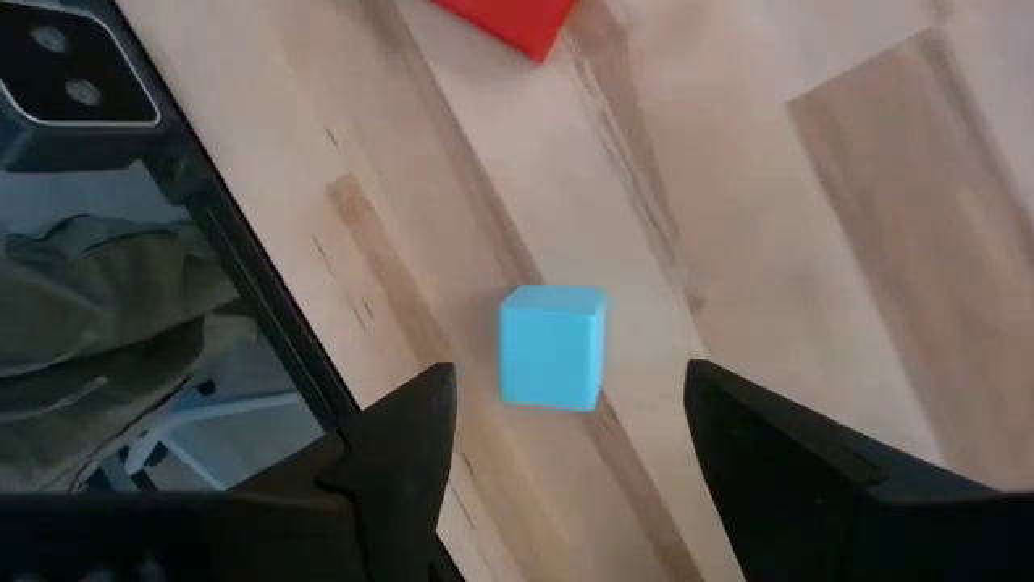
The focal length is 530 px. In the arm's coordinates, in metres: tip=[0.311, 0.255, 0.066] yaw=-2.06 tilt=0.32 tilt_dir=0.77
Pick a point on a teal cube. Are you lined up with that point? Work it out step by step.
Teal cube: at (551, 343)
Spot straight below the gripper: (615, 309)
Gap right in the image ≈ -0.015 m
Gap up in the image ≈ -0.007 m
Image right, in the arm's axes = (cos(yaw), sin(yaw)) = (cos(-2.06), sin(-2.06)) = (-0.470, -0.883)
Image up, in the arm's axes = (-sin(yaw), cos(yaw)) = (0.883, -0.470)
Move = gap right * image right + gap up * image up = -0.015 * (-0.470, -0.883) + (-0.007) * (0.883, -0.470) = (0.001, 0.017) m
Goal = tip + move = (0.311, 0.255) + (0.001, 0.017) = (0.312, 0.272) m
Length of the move = sqrt(0.001^2 + 0.017^2) = 0.017 m
Lined up (within 0.02 m)? 0.017 < 0.02, so yes
